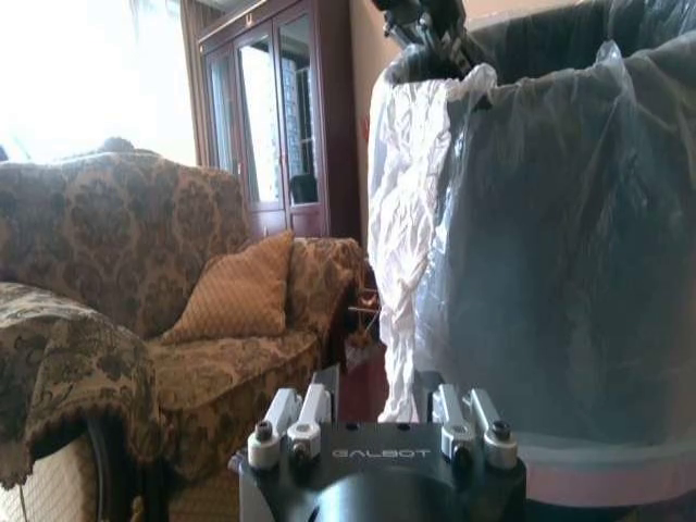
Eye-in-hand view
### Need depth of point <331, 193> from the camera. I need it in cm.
275.8

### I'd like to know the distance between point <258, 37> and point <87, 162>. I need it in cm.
206.6

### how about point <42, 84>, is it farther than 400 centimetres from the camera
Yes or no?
No

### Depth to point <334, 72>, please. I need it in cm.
274.2

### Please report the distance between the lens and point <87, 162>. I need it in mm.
1259

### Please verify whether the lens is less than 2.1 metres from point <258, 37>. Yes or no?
No

